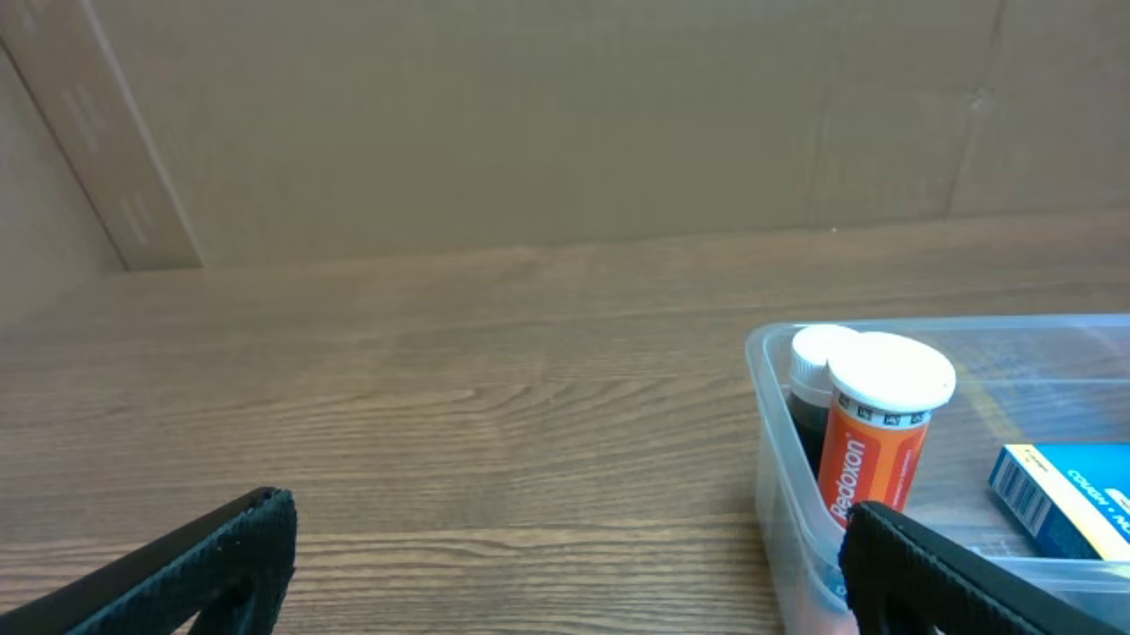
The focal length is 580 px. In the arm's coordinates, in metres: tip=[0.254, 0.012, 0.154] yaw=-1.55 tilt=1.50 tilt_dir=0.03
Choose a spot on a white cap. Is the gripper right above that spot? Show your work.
White cap: at (888, 371)
Spot straight below the gripper: below the image
Error right in the image ≈ 0.094 m
Error up in the image ≈ 0.072 m
Image right, in the arm's axes = (cos(yaw), sin(yaw)) = (cos(-1.55), sin(-1.55)) = (0.021, -1.000)
Image up, in the arm's axes = (-sin(yaw), cos(yaw)) = (1.000, 0.021)
Move = error right × image right + error up × image up = 0.094 × (0.021, -1.000) + 0.072 × (1.000, 0.021) = (0.074, -0.092) m
New position = tip + move = (0.254, 0.012) + (0.074, -0.092) = (0.328, -0.080) m
Length of the move = √(0.074² + (-0.092)²) = 0.118 m
Lined up (within 0.02 m)? 0.118 ≥ 0.02, so no
